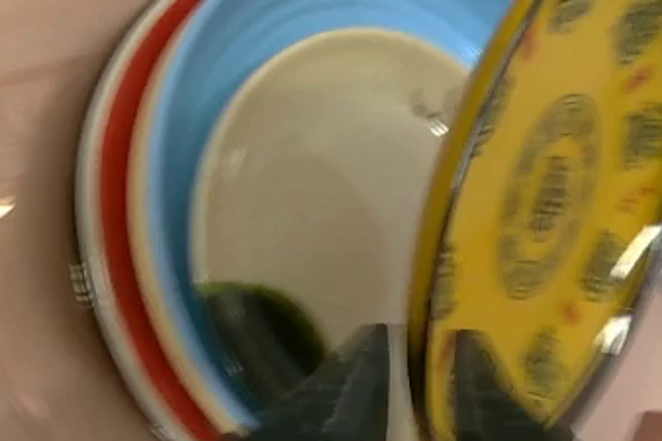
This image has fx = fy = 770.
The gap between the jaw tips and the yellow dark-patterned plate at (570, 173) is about 0.08 m.
